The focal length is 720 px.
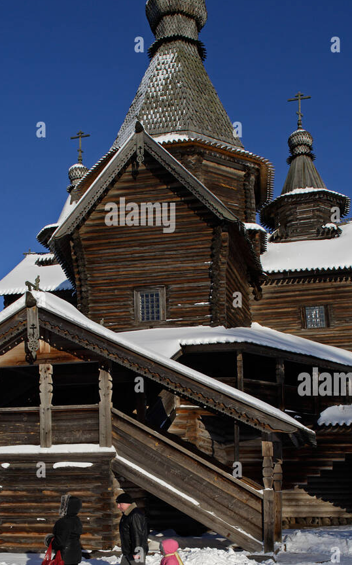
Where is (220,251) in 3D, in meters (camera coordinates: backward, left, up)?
(-19.68, -1.21, 0.85)

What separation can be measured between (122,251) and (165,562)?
12831mm

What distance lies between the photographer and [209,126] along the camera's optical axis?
24115mm

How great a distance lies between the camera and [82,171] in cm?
3702

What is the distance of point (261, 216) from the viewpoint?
113ft

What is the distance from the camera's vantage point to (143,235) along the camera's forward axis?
2048 cm

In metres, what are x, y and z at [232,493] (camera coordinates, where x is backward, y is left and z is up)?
(-12.65, -0.96, -3.61)

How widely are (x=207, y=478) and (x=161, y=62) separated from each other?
17420 mm

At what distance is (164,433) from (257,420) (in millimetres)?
2585

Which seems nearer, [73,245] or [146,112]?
[73,245]

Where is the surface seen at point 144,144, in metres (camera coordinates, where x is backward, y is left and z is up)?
(-20.49, 0.89, 3.97)

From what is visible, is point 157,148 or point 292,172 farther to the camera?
point 292,172

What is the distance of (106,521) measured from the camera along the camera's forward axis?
507 inches

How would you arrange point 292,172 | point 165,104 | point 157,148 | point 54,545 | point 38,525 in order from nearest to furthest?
point 54,545
point 38,525
point 157,148
point 165,104
point 292,172

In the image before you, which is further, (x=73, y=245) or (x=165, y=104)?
(x=165, y=104)

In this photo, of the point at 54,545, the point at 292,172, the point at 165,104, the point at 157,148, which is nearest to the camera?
the point at 54,545

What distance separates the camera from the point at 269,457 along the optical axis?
12.6 m

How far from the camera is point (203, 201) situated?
19692 mm

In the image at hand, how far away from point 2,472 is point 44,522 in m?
1.19

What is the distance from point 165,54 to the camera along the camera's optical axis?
26.2 m

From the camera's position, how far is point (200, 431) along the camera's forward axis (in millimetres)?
18615

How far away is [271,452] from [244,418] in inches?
29.7

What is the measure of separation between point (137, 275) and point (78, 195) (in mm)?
9131
